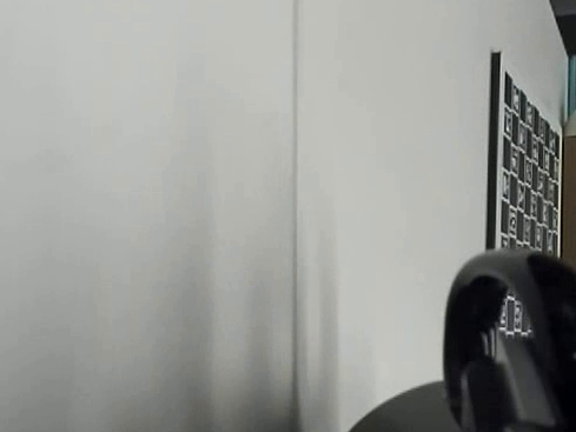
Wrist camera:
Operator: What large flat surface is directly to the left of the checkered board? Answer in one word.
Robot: Wall
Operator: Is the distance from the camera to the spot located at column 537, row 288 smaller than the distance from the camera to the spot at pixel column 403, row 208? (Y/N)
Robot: Y
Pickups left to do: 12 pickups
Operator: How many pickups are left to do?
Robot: There are 12 pickups left to do.
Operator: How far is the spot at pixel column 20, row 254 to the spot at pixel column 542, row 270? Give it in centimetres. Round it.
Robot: 10cm
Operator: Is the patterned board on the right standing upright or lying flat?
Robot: The patterned board is standing upright.
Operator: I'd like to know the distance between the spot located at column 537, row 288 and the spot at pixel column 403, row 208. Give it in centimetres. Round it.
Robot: 17cm
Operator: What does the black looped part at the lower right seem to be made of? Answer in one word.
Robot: Plastic
